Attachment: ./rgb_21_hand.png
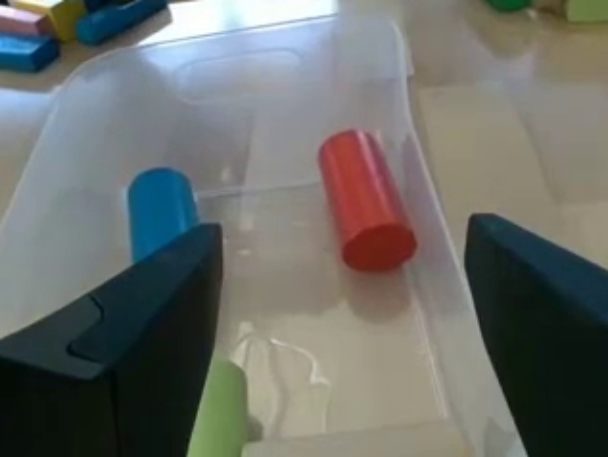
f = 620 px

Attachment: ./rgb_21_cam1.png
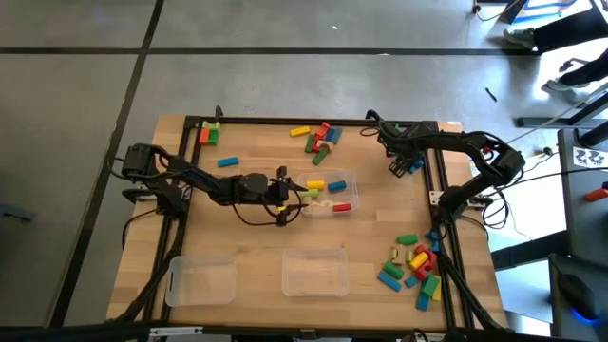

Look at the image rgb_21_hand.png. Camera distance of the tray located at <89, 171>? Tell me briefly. 344 mm, roughly.
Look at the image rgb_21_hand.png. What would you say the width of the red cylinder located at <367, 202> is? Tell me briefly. It's about 28 mm across.
